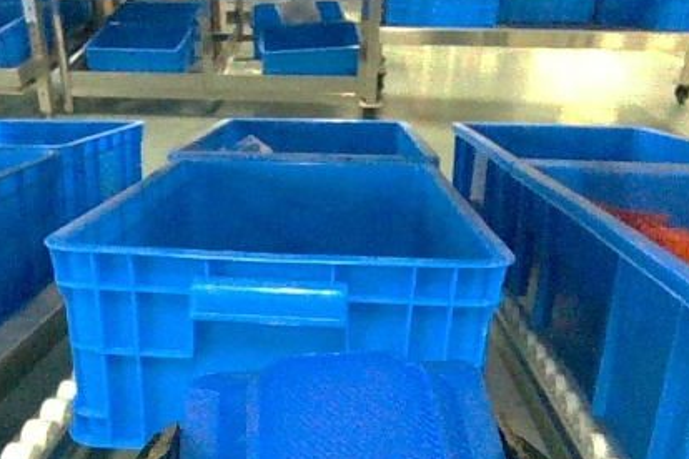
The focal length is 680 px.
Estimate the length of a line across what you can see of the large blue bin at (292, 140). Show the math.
Physical size ≈ 35.0 cm
Edges: (197, 139), (425, 142)
Apparent size = √((425 − 197)² + (142 − 139)²) = 228 px
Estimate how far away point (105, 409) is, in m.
0.51
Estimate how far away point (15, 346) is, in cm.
65.9
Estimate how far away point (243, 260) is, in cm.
44.2
